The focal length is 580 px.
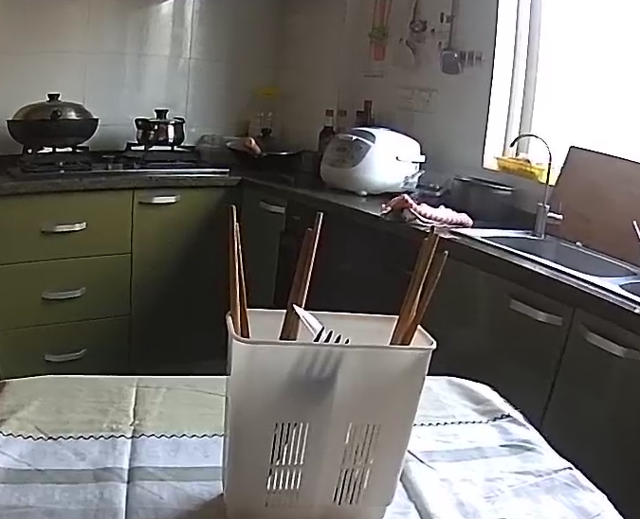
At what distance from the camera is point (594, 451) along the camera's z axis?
1008 millimetres

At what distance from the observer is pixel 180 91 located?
2.383m

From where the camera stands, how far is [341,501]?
0.423m

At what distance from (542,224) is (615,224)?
21.4 centimetres

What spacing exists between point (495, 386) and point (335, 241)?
625 millimetres

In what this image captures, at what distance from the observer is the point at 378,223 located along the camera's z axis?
148.6cm

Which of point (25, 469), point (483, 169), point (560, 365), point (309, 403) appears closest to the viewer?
point (309, 403)

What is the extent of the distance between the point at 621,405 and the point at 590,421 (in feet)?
0.264

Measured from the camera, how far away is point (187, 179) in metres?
1.908

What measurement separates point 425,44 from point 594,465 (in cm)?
157.0

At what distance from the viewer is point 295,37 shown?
2.534m

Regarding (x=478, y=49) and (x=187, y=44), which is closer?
(x=478, y=49)

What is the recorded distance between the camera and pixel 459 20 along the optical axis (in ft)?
6.283

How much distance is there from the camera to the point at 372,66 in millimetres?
2255

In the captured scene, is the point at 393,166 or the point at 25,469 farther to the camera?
the point at 393,166

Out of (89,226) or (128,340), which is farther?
(128,340)

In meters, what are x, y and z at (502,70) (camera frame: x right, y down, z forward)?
(0.622, -0.651, 1.844)

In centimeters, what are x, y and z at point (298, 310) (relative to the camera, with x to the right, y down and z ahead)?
(-1.6, 3.6, 42.0)

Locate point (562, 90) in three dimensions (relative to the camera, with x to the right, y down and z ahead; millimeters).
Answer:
(797, -573, 1744)

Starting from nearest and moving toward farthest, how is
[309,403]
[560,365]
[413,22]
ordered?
[309,403]
[560,365]
[413,22]

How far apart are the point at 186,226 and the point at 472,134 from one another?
1025 mm

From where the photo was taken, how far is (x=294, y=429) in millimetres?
396

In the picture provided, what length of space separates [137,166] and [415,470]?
1660 mm
